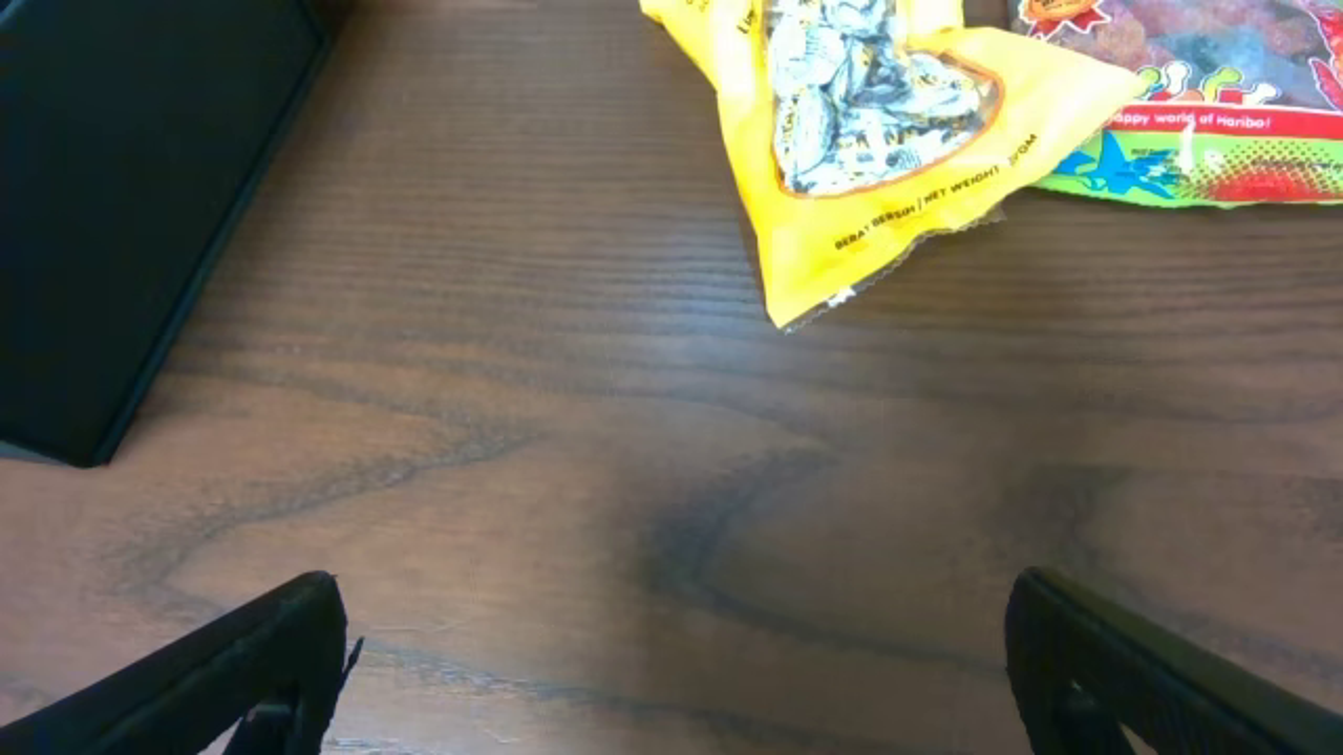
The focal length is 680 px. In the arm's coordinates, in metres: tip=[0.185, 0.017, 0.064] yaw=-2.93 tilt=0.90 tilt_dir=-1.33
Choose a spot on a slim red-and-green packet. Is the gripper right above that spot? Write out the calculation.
Slim red-and-green packet: pixel (1224, 139)
Going straight down, the gripper lands at: (679, 666)
Gap right in the picture ≈ 0.162 m
Gap up in the picture ≈ 0.142 m
Picture right, in the arm's axes = (cos(yaw), sin(yaw)) = (cos(-2.93), sin(-2.93)) = (-0.978, -0.210)
Picture up, in the arm's axes = (-sin(yaw), cos(yaw)) = (0.210, -0.978)
Move = gap right × picture right + gap up × picture up = 0.162 × (-0.978, -0.210) + 0.142 × (0.210, -0.978) = (-0.129, -0.173) m
New position = tip + move = (0.185, 0.017) + (-0.129, -0.173) = (0.056, -0.156) m
Length of the move = √((-0.129)² + (-0.173)²) = 0.216 m
Lined up (within 0.02 m)? 0.216 ≥ 0.02, so no
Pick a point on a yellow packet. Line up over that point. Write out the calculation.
Yellow packet: pixel (897, 114)
Going straight down, the gripper lands at: (679, 666)
Gap right in the picture ≈ 0.062 m
Gap up in the picture ≈ 0.138 m
Picture right, in the arm's axes = (cos(yaw), sin(yaw)) = (cos(-2.93), sin(-2.93)) = (-0.978, -0.210)
Picture up, in the arm's axes = (-sin(yaw), cos(yaw)) = (0.210, -0.978)
Move = gap right × picture right + gap up × picture up = 0.062 × (-0.978, -0.210) + 0.138 × (0.210, -0.978) = (-0.032, -0.148) m
New position = tip + move = (0.185, 0.017) + (-0.032, -0.148) = (0.153, -0.131) m
Length of the move = √((-0.032)² + (-0.148)²) = 0.151 m
Already lined up (within 0.02 m)? 0.151 ≥ 0.02, so no
